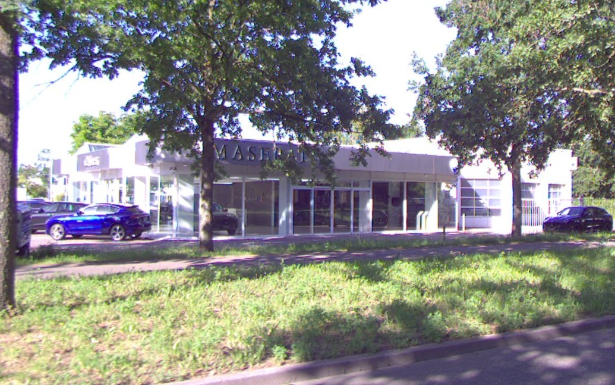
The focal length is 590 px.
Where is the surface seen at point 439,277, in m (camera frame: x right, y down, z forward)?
(2.13, 1.32, 9.44)

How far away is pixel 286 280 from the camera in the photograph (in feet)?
30.1

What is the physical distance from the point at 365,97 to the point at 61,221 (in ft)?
56.4

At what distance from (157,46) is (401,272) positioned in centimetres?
786

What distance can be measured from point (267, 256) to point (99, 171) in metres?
28.1

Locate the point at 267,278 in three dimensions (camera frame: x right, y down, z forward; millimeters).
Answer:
(-642, 1326, 9410)

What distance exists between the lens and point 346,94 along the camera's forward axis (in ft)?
53.4

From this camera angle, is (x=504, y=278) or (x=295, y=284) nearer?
(x=295, y=284)

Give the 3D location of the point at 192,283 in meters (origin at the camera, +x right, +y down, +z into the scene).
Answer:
(-1.65, 1.25, 8.40)

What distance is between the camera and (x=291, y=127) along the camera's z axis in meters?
19.9

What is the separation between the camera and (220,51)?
1644 centimetres

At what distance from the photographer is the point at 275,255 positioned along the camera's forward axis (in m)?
12.8

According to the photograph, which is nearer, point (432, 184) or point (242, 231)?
point (242, 231)

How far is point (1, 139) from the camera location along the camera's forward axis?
6.50 metres

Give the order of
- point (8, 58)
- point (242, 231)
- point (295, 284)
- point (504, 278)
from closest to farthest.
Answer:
point (8, 58) < point (295, 284) < point (504, 278) < point (242, 231)

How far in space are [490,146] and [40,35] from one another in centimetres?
1390

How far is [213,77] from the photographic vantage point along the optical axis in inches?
637

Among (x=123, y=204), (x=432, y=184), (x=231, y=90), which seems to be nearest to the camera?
(x=231, y=90)

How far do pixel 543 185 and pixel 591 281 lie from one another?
4690cm

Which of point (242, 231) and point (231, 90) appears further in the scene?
point (242, 231)

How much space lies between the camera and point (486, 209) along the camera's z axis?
42560mm

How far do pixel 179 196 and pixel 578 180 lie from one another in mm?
56398

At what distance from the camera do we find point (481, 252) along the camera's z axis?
12.9 meters
